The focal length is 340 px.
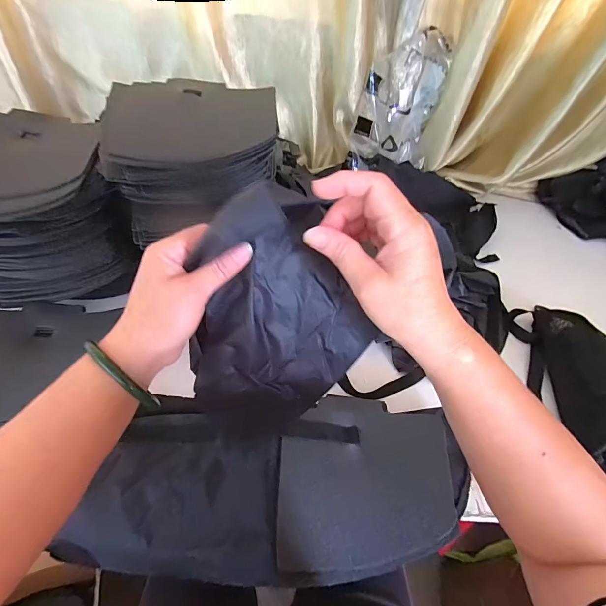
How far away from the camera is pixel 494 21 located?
65.8 centimetres

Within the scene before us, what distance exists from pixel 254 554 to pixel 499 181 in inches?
36.54

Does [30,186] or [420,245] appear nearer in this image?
[420,245]

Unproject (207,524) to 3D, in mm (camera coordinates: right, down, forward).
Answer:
(-119, 276, 427)

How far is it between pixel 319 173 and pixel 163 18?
0.470m

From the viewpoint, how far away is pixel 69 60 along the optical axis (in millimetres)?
816

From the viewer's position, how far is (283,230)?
280mm

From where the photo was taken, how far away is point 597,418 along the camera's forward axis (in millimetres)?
605

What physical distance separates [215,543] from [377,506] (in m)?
0.206

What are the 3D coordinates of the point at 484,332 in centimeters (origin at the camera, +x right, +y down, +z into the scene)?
(35.1, 5.8, 66.3)

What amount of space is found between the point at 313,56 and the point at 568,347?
32.28 inches

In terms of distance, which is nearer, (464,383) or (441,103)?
(464,383)

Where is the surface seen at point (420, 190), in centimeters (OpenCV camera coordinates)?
(30.1, -28.9, 87.8)

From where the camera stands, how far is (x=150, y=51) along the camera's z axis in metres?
0.805

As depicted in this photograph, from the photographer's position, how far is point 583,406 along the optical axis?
2.043ft

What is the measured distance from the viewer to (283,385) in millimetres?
328

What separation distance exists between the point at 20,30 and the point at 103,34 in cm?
16.5

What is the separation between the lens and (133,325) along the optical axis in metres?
0.244

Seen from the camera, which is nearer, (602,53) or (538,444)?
(538,444)

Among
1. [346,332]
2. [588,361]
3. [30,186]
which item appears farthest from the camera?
[588,361]

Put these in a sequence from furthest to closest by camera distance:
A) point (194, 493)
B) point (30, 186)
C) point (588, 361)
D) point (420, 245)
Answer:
point (588, 361)
point (30, 186)
point (194, 493)
point (420, 245)

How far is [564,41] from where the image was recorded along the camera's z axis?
734 millimetres

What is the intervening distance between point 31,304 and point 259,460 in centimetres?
46.4
